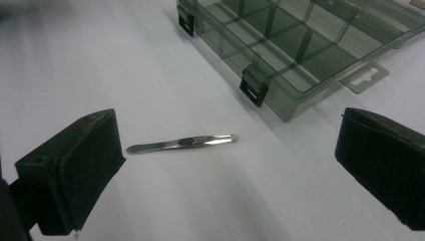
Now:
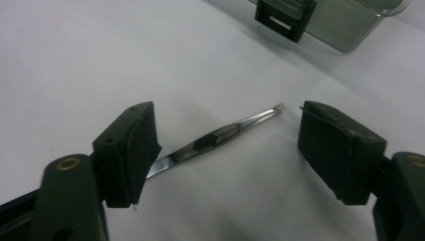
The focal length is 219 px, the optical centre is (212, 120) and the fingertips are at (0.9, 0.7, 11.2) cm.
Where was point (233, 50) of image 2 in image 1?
[221, 100]
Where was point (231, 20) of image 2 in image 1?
[227, 85]
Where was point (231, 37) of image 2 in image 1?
[223, 93]
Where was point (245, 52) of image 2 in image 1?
[228, 103]
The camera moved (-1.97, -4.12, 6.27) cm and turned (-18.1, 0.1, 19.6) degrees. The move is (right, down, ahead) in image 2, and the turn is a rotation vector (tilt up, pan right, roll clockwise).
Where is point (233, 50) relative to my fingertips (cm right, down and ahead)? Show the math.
Same point in image 1: (221, 100)
Lens distortion: small
Corrected for the turn = (221, 100) rotated by (18.1, -0.1, -19.6) degrees = (201, 25)
Disparity in x = 201 - 233 = -32 px
Pixels from centre = 201 - 212 = -11 px
Depth = (focal length * move right - pixels from centre * move ahead) / disparity = (219 * (-1.97) - (-11) * 6.27) / (-32) = (-431.43 - (-68.97)) / (-32) = -362.46 / (-32) = 11.3 cm
Right of the camera = (x - centre x) * depth / focal length = (233 - 212) * 11.3 / 219 = 1.1 cm
Down from the camera = (y - centre y) * depth / focal length = (50 - 120) * 11.3 / 219 = -3.6 cm
Offset = (right, down, depth) - fingertips = (1.1, -3.6, 11.3) - (0.9, 0.7, 11.2) = (0.2, -4.3, 0.1) cm
If I closed now, would that point be between the fingertips? no
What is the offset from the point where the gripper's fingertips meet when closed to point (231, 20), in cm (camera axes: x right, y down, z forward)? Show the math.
Same point in image 1: (227, 85)
Lens distortion: small
Corrected for the turn = (227, 85) rotated by (18.1, -0.1, -19.6) degrees = (202, 6)
Disparity in x = 202 - 231 = -29 px
Pixels from centre = 202 - 212 = -10 px
Depth = (focal length * move right - pixels from centre * move ahead) / disparity = (219 * (-1.97) - (-10) * 6.27) / (-29) = (-431.43 - (-62.7)) / (-29) = -368.73 / (-29) = 12.7 cm
Right of the camera = (x - centre x) * depth / focal length = (231 - 212) * 12.7 / 219 = 1.1 cm
Down from the camera = (y - centre y) * depth / focal length = (20 - 120) * 12.7 / 219 = -5.8 cm
Offset = (right, down, depth) - fingertips = (1.1, -5.8, 12.7) - (0.9, 0.7, 11.2) = (0.2, -6.5, 1.5) cm
If I closed now, would that point be between the fingertips? no
